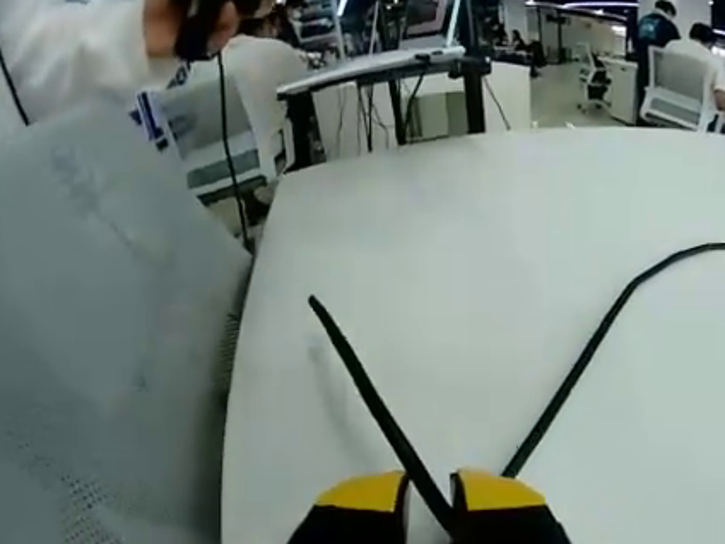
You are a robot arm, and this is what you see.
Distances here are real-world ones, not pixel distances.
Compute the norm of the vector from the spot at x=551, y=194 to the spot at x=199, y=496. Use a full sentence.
Taking depth into account, the spot at x=551, y=194 and the spot at x=199, y=496 are 40 cm apart.
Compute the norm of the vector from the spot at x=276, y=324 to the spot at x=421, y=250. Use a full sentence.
Taking depth into account, the spot at x=276, y=324 and the spot at x=421, y=250 are 13 cm apart.
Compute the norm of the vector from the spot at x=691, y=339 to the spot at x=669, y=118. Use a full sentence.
Taking depth into account, the spot at x=691, y=339 and the spot at x=669, y=118 are 236 cm apart.
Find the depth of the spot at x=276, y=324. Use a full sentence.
The spot at x=276, y=324 appears at a camera distance of 26 cm.
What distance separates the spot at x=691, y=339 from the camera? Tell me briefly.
The spot at x=691, y=339 is at a depth of 15 cm.
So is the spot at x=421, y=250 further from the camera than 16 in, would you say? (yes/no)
no
